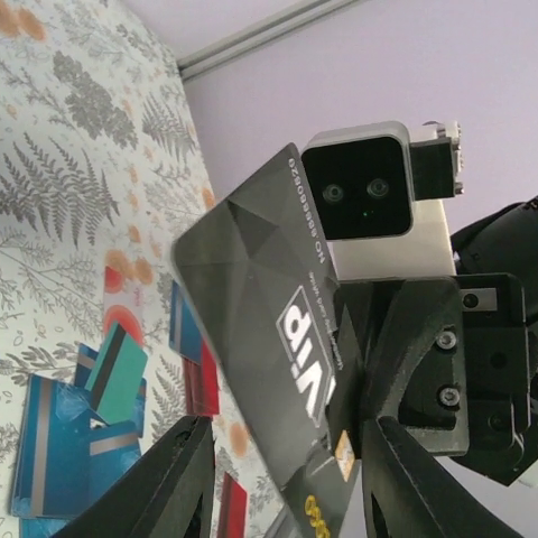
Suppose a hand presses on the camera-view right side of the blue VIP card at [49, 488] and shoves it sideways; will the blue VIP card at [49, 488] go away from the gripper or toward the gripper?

away from the gripper

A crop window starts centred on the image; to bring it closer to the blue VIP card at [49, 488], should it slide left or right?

left

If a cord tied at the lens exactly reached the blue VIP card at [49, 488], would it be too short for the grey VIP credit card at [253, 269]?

no

